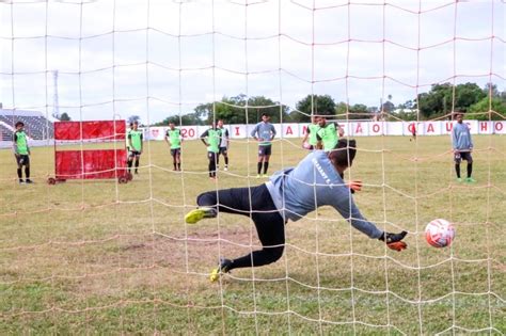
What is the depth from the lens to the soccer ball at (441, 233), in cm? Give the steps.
Edges: (424, 232), (454, 232)
Actual size across the line of sight ≈ 24.4 cm
Apparent size = 454 − 424 = 30 px
Focal length ≈ 610 px
Distance from the camera = focal length × actual size ÷ apparent size = 610 × 24.4 ÷ 30 = 496.1 cm
